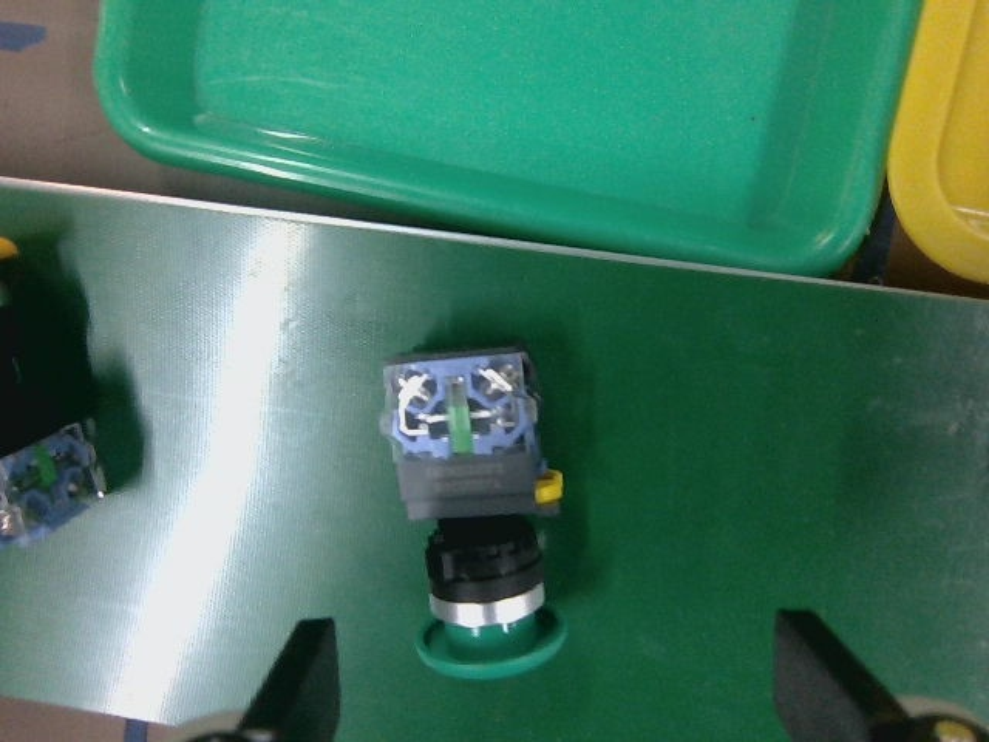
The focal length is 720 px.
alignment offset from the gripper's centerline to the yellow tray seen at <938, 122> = 12 centimetres right, 12 centimetres up.
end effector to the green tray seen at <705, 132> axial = 10 centimetres.
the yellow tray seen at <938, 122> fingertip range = 18 centimetres.
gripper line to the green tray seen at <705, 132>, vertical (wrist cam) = 13 centimetres up.
